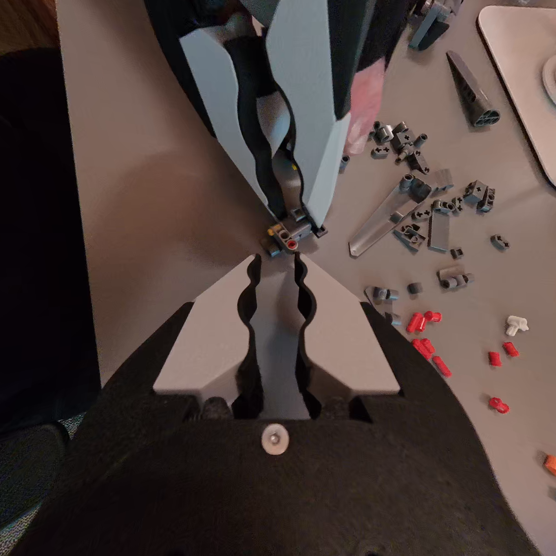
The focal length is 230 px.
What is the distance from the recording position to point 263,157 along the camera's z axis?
0.427ft

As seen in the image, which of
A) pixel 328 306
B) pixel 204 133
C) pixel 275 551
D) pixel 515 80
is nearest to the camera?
pixel 275 551

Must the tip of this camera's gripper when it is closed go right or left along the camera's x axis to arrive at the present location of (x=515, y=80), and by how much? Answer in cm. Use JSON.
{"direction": "right", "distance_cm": 23.9}

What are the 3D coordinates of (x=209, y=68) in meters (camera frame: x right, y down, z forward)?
(-0.031, -0.094, 0.105)

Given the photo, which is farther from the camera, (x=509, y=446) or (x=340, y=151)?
(x=509, y=446)

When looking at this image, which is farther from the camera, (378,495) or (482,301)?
(482,301)

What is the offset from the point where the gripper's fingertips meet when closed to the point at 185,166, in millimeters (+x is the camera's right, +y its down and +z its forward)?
(-65, -63, 11)

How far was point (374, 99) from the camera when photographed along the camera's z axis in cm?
11.3

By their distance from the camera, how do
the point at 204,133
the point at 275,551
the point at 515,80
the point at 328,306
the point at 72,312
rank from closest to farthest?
the point at 275,551 → the point at 328,306 → the point at 204,133 → the point at 72,312 → the point at 515,80

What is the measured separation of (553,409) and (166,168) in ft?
1.084

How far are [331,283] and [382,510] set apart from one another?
0.246ft

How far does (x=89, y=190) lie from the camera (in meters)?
0.149

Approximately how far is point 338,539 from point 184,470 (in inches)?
1.14

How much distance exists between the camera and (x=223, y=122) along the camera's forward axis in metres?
0.120

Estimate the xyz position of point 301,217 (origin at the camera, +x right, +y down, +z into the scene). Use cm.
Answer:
(1.5, -3.9, 15.1)

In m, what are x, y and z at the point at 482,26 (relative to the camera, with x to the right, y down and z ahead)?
(0.213, -0.262, 0.243)

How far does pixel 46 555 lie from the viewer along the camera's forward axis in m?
0.036

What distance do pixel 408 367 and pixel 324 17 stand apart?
0.114 meters

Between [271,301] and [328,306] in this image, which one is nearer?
[328,306]

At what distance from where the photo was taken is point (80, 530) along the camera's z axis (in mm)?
38

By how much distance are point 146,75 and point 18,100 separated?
223 millimetres

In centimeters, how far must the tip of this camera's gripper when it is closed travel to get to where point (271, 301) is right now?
3.1

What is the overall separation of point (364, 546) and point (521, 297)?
9.43 inches

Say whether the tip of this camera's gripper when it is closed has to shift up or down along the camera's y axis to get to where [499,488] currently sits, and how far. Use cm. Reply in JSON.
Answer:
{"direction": "down", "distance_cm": 5.7}

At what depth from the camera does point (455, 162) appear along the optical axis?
0.206m

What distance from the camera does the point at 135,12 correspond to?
0.592ft

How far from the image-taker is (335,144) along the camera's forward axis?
105mm
